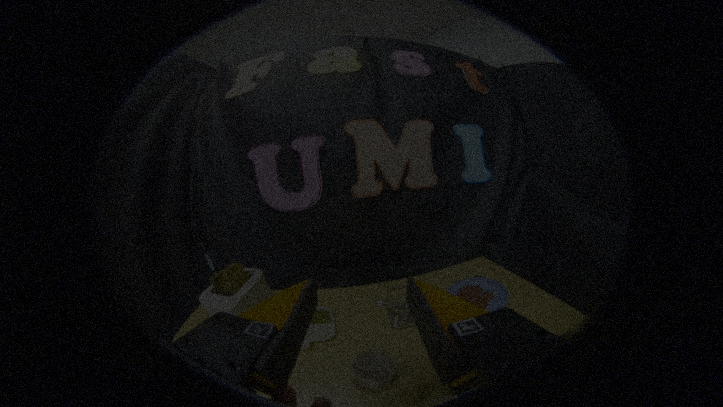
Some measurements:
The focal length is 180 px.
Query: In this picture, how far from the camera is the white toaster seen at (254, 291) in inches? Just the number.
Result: 13.4
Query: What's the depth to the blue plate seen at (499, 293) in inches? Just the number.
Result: 15.7
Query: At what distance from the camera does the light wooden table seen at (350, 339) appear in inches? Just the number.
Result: 12.6
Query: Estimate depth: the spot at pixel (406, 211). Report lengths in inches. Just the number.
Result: 26.9
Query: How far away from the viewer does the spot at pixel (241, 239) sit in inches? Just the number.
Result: 23.8
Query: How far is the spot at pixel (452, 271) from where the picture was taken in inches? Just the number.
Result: 23.0
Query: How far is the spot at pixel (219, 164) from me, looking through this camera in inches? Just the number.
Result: 21.0
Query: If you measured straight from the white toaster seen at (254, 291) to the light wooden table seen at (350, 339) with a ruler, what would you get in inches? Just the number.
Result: 10.1
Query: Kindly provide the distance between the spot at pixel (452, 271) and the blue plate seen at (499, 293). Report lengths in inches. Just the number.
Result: 8.3
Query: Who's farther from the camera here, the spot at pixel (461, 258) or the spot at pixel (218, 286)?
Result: spot at pixel (461, 258)
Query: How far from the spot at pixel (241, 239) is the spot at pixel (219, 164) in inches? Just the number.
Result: 14.0
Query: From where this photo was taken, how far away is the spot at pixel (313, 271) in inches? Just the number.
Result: 26.4
